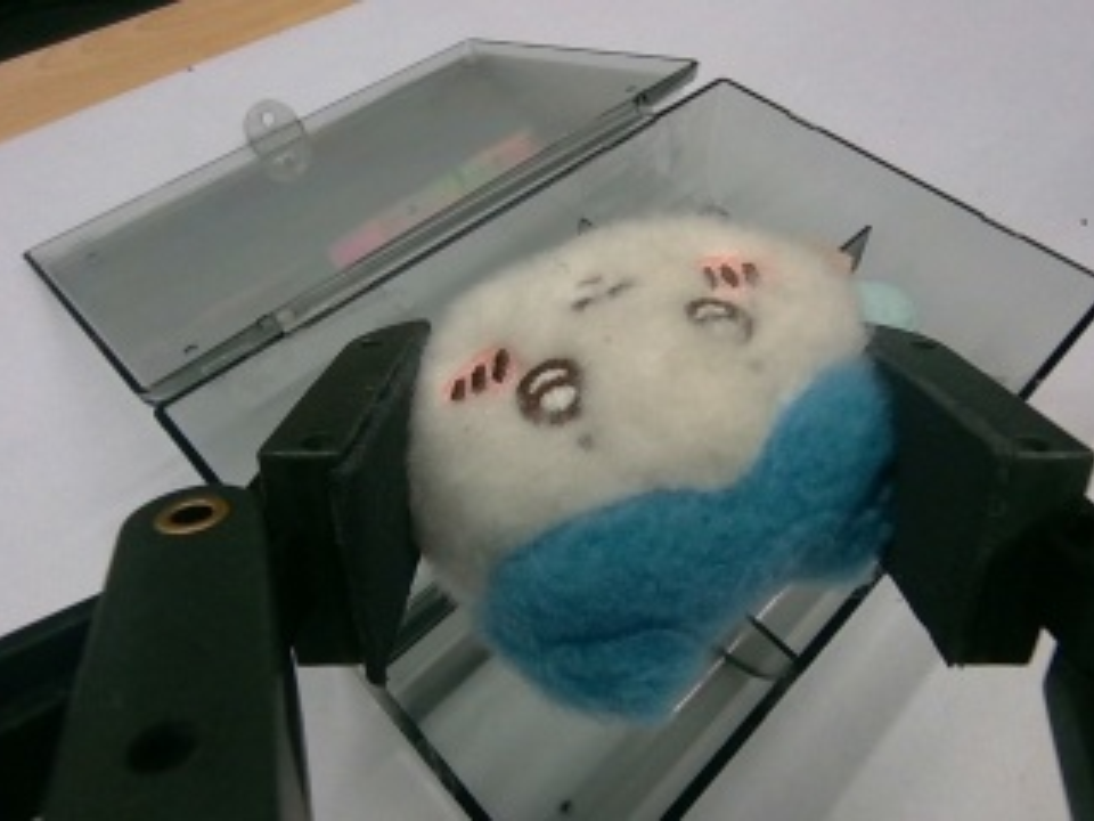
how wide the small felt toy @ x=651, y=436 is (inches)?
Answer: Around 2.2 inches, I'd say.
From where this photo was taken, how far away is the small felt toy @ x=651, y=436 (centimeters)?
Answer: 7.0 centimeters or so.
